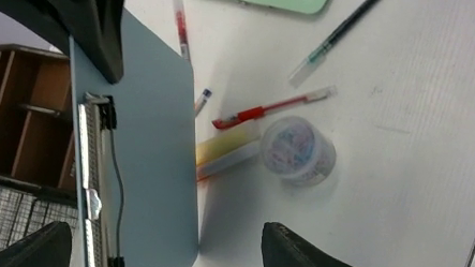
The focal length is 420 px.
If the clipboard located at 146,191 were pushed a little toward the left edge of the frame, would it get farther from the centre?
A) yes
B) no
A)
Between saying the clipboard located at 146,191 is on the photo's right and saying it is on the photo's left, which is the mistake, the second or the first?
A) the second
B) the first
B)
